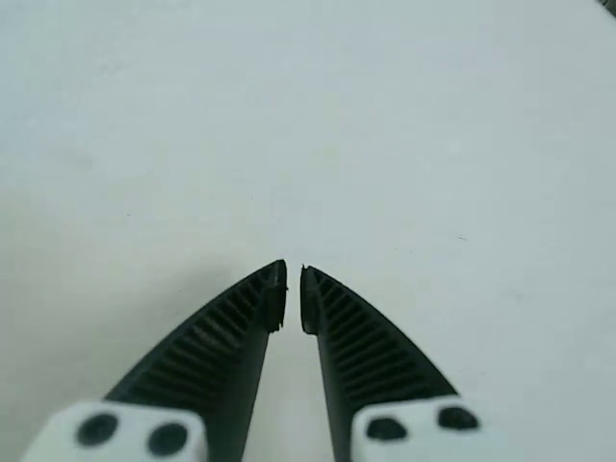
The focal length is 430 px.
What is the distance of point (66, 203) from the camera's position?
0.182 m

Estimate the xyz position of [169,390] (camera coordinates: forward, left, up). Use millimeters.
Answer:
(87, 29, -32)

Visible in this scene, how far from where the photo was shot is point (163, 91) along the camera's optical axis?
19.2 cm

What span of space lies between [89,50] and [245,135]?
76 mm

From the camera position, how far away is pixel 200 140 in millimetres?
192

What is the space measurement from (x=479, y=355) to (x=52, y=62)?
0.757ft

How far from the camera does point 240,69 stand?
19.9cm

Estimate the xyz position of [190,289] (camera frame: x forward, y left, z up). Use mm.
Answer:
(185, 54, -25)

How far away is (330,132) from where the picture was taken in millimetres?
203

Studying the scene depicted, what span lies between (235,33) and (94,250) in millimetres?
115

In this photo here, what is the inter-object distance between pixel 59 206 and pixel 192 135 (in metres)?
0.062

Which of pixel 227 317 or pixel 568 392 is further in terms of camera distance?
pixel 568 392

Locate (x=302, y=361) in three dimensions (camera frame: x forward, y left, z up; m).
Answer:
(0.180, 0.005, -0.054)

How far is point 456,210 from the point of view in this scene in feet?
0.688

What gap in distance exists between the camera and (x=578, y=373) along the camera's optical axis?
0.209 m

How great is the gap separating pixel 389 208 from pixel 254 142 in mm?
69

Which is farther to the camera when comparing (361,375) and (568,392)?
(568,392)

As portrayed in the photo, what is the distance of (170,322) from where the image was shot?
183 millimetres

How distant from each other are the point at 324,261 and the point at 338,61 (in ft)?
0.314

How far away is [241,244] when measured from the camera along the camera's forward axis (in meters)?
0.190

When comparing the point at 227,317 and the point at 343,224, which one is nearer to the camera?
the point at 227,317
